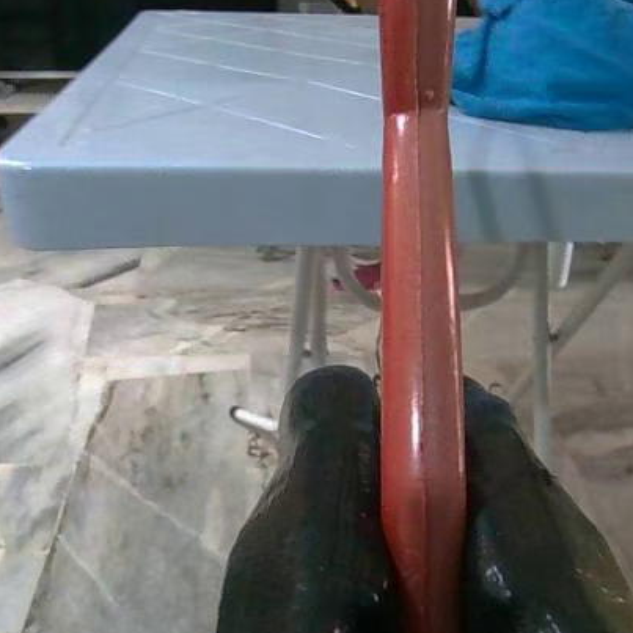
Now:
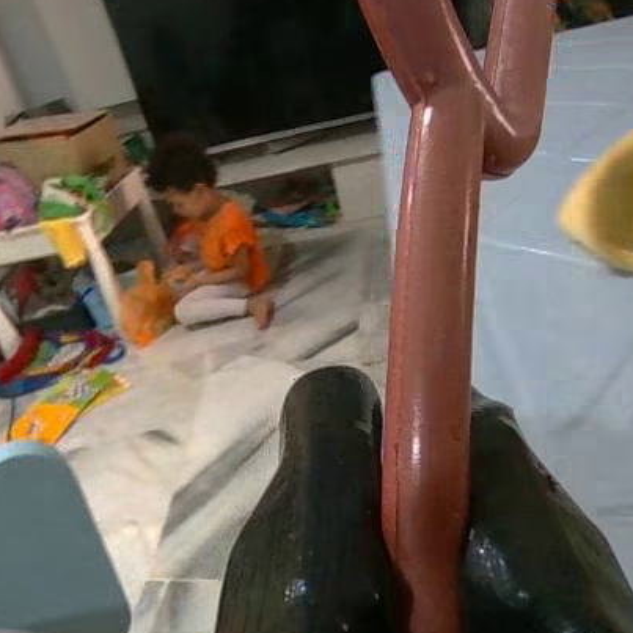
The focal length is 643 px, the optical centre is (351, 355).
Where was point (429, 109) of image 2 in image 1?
moved
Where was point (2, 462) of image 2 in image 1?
out of view
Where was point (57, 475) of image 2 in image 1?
out of view
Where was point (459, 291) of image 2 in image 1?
moved
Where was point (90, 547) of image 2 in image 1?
out of view
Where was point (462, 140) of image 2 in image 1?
moved
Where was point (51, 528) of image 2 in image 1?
out of view
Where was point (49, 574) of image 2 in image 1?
out of view
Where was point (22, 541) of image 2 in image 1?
out of view
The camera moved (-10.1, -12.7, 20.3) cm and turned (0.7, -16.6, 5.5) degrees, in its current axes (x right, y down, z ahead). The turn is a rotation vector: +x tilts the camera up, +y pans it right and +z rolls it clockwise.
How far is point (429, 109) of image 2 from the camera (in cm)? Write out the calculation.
In image 1: it moved, so can't triangulate
Estimated depth ≈ 7.0 cm
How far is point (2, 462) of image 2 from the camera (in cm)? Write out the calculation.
In image 1: out of view, so can't triangulate
Estimated depth ≈ 41.3 cm
